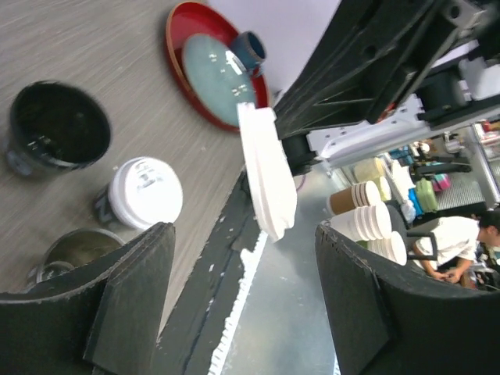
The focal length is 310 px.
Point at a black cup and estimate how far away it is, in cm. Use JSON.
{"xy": [59, 130], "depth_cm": 35.7}
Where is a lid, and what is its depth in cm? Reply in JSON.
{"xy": [271, 183], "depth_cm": 15.5}
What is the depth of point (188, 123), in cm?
57.5
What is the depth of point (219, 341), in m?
0.489
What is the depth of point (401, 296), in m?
0.065
